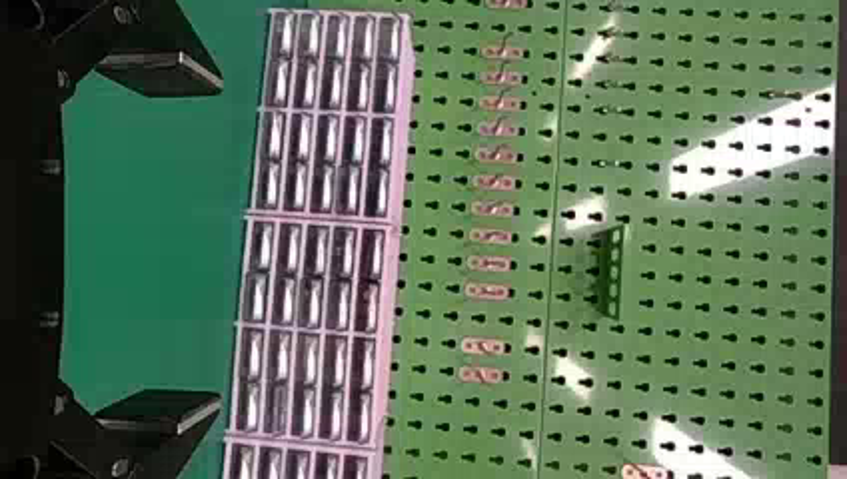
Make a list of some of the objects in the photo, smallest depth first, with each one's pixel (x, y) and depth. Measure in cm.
- silver metal part: [364, 434]; 62.3 cm
- silver metal part: [336, 402]; 62.8 cm
- silver metal part: [308, 418]; 62.8 cm
- silver metal part: [340, 360]; 63.3 cm
- silver metal part: [370, 346]; 63.3 cm
- silver metal part: [342, 320]; 63.5 cm
- silver metal part: [348, 244]; 63.6 cm
- silver metal part: [372, 292]; 63.6 cm
- silver metal part: [310, 344]; 63.7 cm
- silver metal part: [288, 286]; 64.0 cm
- silver metal part: [260, 280]; 64.0 cm
- silver metal part: [294, 234]; 64.5 cm
- silver metal part: [336, 40]; 66.3 cm
- silver metal part: [364, 30]; 66.3 cm
- silver metal part: [310, 24]; 66.4 cm
- silver metal part: [390, 28]; 66.6 cm
- green pegboard: [652, 284]; 76.4 cm

